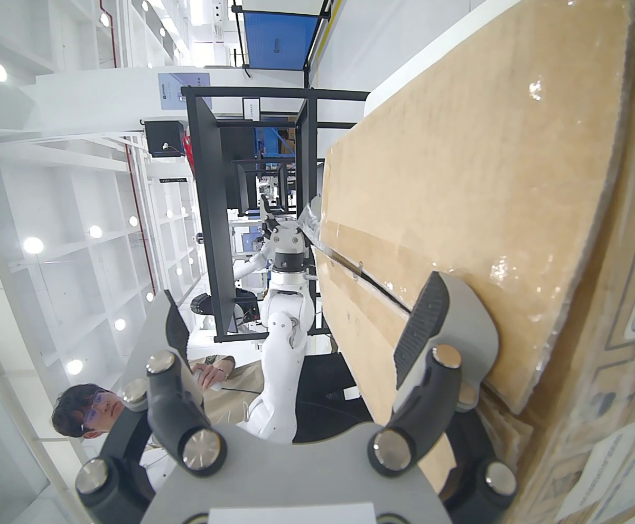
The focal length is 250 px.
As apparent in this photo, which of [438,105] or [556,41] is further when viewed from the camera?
[438,105]

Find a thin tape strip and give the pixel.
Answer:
(312, 218)

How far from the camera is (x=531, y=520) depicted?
87mm

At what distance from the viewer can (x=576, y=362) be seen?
69 mm

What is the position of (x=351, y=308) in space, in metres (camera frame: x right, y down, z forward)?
(0.031, 0.046, 0.244)

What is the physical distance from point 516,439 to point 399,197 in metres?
0.114

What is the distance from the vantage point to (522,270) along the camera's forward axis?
0.246ft

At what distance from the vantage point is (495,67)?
0.080m

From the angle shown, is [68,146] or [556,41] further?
[68,146]

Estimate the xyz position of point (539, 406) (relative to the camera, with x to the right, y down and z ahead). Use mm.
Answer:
(70, 46, 78)

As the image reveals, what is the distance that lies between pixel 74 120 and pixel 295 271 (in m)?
3.539

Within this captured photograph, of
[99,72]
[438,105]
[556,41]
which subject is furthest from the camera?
[99,72]

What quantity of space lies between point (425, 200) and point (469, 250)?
0.118 ft

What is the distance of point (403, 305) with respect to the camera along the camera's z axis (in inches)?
5.71

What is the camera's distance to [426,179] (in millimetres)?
120

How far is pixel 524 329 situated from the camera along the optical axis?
7.6cm

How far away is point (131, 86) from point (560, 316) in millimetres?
3546

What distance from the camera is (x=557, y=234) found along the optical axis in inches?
2.71
